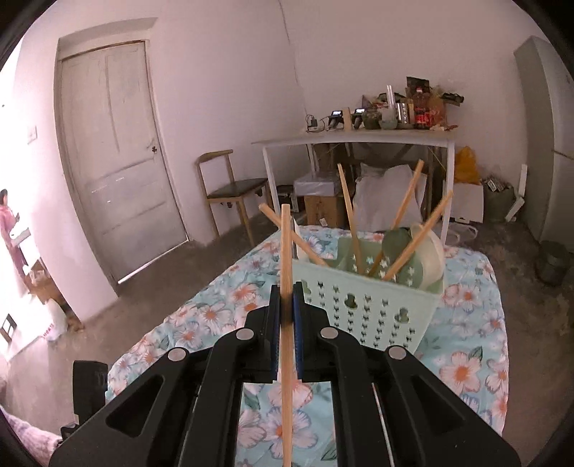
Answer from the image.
Input: Which one is closer up, the point at (315, 148) or the point at (123, 119)?
Output: Should be the point at (123, 119).
Input: What's the depth to the point at (298, 202) in metres?
Output: 2.02 m.
Input: From where the camera sits, does the point at (138, 100) lie nearer than the point at (207, 108)? Reply YES or NO.
Output: YES
Input: Tell me by how much the point at (375, 113) is farther from the camera than the point at (440, 244). (in metres)
Output: Around 0.96 m deeper.
Input: Now find how far the point at (123, 119) is from the point at (207, 108). (in metres)
Output: My estimate is 0.73 m.
Input: distance the point at (375, 113) and the point at (440, 244)
(in metres)
Output: Around 1.30 m, point to point.
